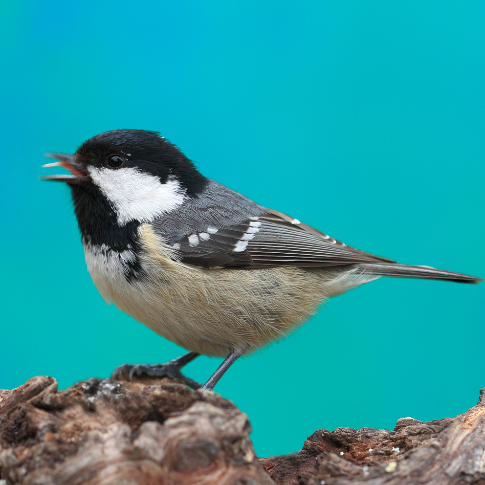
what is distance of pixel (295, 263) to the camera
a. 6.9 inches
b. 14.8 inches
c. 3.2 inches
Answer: a
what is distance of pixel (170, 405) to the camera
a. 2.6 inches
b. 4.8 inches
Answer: b
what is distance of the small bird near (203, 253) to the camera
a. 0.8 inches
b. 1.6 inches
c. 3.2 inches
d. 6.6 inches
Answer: d
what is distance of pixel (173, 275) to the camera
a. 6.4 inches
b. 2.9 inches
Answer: a
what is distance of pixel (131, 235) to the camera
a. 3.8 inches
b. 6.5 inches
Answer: b
